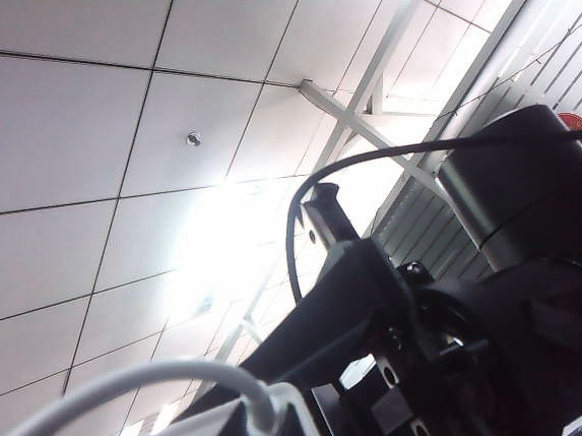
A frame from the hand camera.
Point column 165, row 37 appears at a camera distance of 1.54 m.
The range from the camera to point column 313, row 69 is 2.14 m.
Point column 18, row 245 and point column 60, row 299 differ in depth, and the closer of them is point column 18, row 245.
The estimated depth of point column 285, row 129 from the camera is 2.30 m.
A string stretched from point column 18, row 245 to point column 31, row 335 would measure 0.56 m.
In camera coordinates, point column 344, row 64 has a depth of 2.27 m.
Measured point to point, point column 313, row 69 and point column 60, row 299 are 1.51 m apart.
